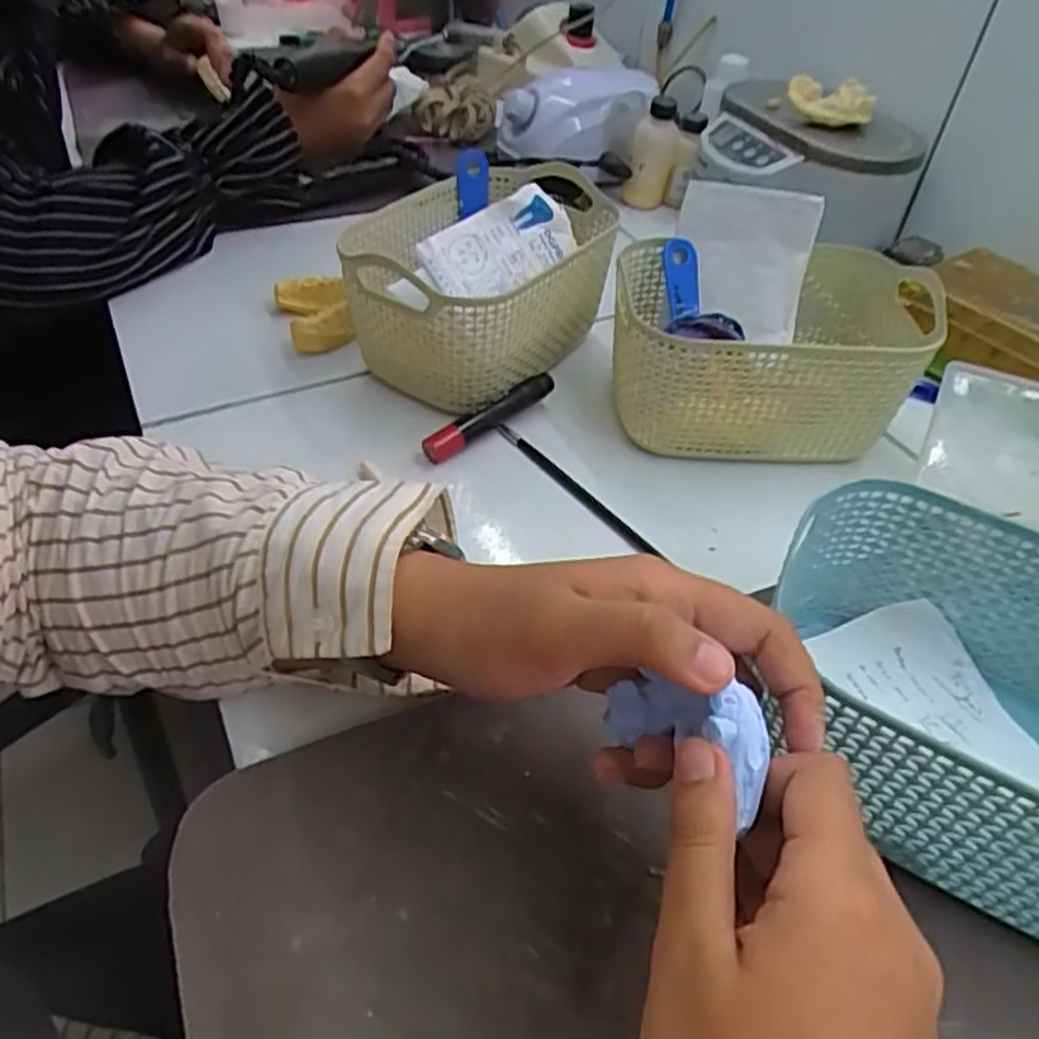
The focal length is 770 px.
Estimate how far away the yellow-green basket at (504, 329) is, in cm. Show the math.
Endpoints: (336, 246), (614, 246)
Physical size ≈ 17.5 cm
Size in the image = 614 - 336 = 278 px
Distance from the camera = focal length × physical size / size in the image = 770 × 17.5 / 278 = 48.5 cm
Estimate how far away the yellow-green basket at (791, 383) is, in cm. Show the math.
Endpoints: (613, 329), (946, 337)
Physical size ≈ 19.3 cm
Size in the image = √((946 - 613)² + (337 - 329)²) = 333 px
Distance from the camera = focal length × physical size / size in the image = 770 × 19.3 / 333 = 44.6 cm
